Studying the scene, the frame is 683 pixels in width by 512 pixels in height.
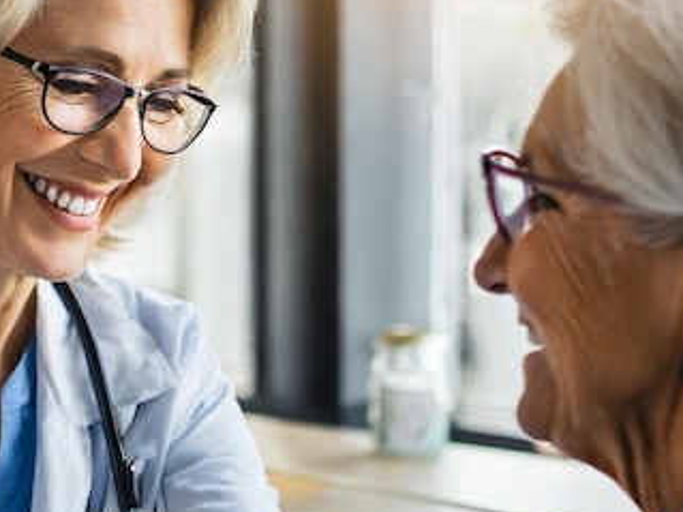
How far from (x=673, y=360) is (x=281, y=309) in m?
1.95

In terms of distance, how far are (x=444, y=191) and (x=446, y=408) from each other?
0.51m

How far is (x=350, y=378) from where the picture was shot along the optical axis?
3006 mm

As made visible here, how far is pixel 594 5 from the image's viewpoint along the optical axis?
1.08 m

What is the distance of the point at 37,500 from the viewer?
5.31 ft

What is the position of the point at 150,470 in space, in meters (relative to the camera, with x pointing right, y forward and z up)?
(-0.19, 1.69, -0.22)

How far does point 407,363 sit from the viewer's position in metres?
2.62

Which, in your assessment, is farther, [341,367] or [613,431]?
[341,367]

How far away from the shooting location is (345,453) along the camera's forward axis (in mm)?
2648

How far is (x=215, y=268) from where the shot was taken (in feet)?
10.8

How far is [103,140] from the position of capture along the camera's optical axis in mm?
1622

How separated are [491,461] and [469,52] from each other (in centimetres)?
73

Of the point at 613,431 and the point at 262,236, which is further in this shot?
the point at 262,236

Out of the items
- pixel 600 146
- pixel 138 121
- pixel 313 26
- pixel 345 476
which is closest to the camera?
pixel 600 146

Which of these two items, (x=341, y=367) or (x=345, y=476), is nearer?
(x=345, y=476)

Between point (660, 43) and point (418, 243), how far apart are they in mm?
1974

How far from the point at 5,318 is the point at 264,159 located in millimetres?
1296

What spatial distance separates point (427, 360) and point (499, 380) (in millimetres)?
325

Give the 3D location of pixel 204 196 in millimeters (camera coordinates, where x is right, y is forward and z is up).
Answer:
(-266, 3273, 116)

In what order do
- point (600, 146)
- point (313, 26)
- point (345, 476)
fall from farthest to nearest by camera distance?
point (313, 26) > point (345, 476) > point (600, 146)

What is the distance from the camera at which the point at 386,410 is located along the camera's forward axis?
8.58 feet

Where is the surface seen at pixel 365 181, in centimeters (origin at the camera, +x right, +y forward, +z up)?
(4, 296, 13)

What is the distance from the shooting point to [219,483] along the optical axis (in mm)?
1689
